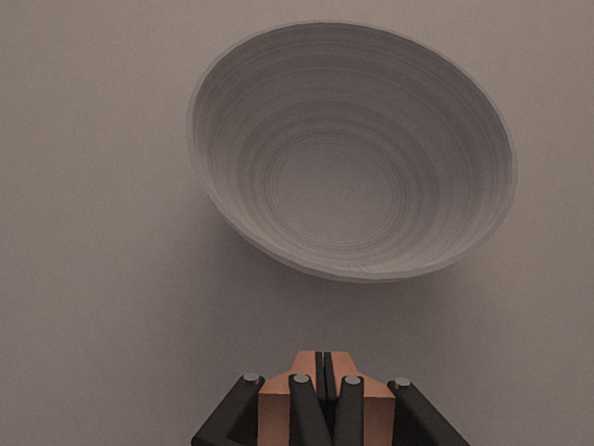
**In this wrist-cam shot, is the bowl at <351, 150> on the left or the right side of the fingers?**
right

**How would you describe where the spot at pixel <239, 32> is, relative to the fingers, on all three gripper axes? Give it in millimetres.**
left 57, up 157, forward 247

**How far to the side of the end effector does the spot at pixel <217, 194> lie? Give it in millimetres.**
left 50

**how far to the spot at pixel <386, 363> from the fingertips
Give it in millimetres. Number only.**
94

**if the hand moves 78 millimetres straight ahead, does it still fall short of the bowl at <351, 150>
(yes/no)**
yes

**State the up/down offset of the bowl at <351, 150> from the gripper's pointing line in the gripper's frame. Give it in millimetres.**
up 68

